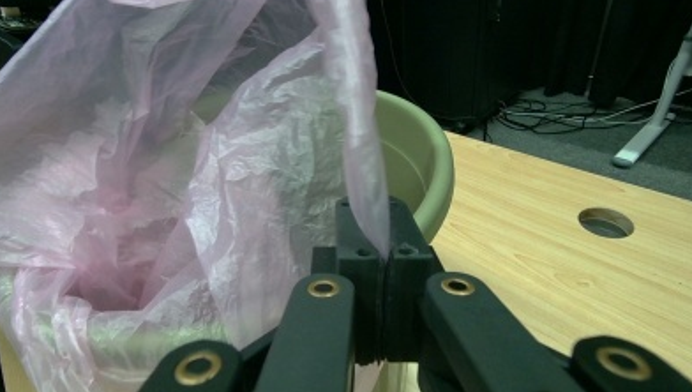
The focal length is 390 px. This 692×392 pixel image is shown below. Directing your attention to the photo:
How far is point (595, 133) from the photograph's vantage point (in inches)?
69.26

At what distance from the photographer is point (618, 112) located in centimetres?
186.0

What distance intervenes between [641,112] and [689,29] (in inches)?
14.07

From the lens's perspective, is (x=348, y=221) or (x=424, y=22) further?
(x=424, y=22)

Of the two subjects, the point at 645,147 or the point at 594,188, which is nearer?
the point at 594,188

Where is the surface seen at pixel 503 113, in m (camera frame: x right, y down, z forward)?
(0.809, -0.421, 1.984)

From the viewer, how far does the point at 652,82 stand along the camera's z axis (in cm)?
179.4

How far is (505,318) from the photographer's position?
0.06 metres

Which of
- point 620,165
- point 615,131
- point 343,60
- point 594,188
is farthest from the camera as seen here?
point 615,131

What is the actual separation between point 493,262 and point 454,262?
0.04 meters

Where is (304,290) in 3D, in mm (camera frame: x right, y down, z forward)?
(-7, 17, 68)

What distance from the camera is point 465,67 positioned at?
1665 millimetres

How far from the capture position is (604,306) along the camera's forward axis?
12.96 inches

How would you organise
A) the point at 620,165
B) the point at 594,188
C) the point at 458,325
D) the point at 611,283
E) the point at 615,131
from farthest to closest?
1. the point at 615,131
2. the point at 620,165
3. the point at 594,188
4. the point at 611,283
5. the point at 458,325

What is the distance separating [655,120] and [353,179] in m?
2.08

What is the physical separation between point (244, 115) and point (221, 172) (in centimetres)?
2.3

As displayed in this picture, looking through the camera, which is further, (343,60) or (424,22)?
(424,22)

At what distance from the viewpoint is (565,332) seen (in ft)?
1.03

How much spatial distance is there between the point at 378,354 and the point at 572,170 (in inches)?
19.56

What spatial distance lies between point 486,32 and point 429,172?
1607 mm

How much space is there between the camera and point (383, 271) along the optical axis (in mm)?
81

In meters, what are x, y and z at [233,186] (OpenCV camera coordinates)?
(-0.041, -0.004, 0.138)

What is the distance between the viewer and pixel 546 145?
1.72 metres
